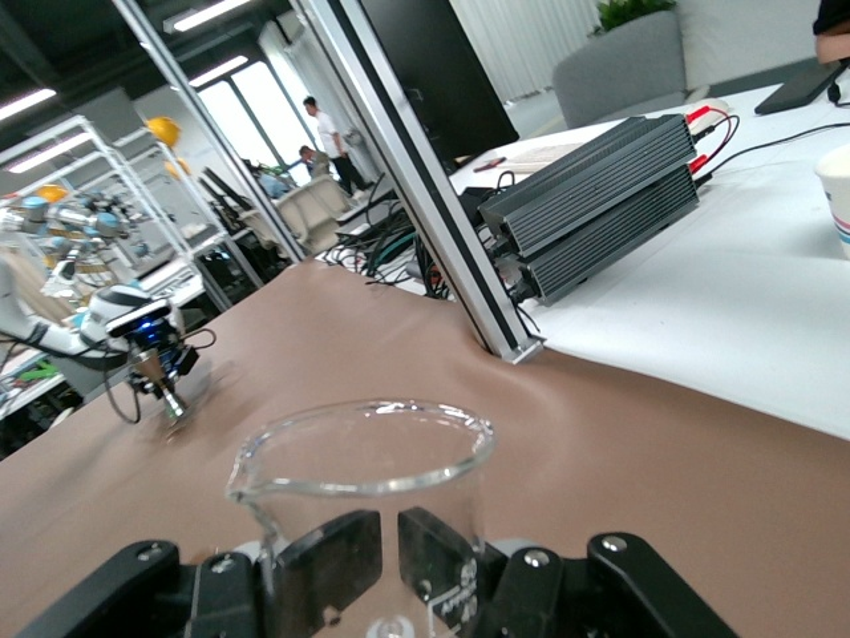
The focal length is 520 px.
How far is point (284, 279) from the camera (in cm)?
149.7
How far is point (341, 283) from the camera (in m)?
1.154
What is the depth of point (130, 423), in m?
1.062
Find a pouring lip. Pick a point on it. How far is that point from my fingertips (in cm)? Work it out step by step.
Where the fingertips would meet: at (394, 508), depth ≈ 16.4 cm
Pouring lip: at (246, 485), depth ≈ 11.1 cm
Forward = object depth - fingertip depth = 11.1 - 16.4 = -5.3 cm
Right of the fingertips ≈ -2.9 cm
Down from the fingertips ≈ -2.4 cm
Distance = sqrt(forward^2 + right^2 + down^2) = sqrt((-5.3)^2 + (-2.9)^2 + (-2.4)^2) = 6.5 cm
